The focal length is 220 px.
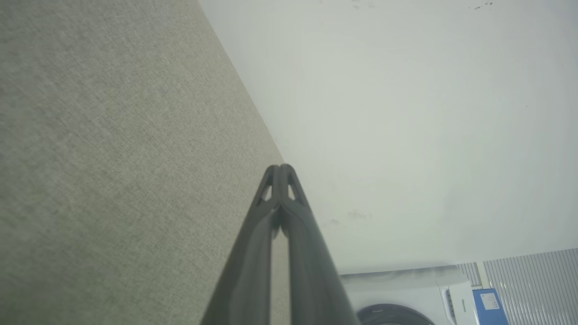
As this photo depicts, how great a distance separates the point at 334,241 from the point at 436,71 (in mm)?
795

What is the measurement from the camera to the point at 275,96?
2.035 ft

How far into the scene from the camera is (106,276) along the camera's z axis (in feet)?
0.430

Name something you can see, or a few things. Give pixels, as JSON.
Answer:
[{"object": "blue box", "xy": [490, 304]}, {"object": "white washing machine", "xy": [406, 293]}]

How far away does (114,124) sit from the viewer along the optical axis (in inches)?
6.23

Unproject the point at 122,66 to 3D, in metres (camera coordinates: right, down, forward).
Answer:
(-0.133, -0.070, 0.176)

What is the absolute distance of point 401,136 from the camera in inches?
26.41

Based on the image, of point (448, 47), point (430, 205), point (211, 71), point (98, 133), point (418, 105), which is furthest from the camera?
point (430, 205)

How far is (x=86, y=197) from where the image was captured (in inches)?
5.17

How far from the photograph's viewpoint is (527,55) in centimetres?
50.5

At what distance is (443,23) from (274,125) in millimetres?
484

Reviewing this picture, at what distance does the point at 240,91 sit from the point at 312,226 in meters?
0.355

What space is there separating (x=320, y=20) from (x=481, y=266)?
132.7cm

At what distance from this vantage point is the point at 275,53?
55.1cm

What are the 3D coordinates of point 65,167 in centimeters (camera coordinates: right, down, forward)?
(-13.0, 0.8, 12.5)

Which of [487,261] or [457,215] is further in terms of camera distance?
[487,261]

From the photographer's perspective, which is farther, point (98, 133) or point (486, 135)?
point (486, 135)

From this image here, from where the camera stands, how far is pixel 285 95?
61.7 centimetres
